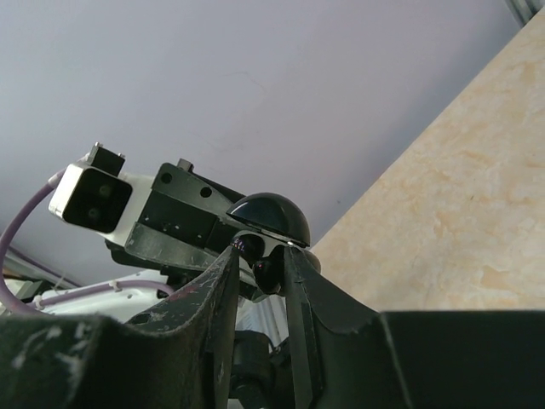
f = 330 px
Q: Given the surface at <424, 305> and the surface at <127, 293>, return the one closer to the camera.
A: The surface at <127, 293> is the nearer one.
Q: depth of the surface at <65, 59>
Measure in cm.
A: I'd say 53.9 centimeters.
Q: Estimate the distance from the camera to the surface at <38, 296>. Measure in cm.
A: Its depth is about 38.5 centimeters.
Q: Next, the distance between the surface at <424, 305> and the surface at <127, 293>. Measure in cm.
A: Roughly 37.2 centimeters in a straight line.
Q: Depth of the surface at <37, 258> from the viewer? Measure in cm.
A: It's roughly 67.1 centimeters from the lens.
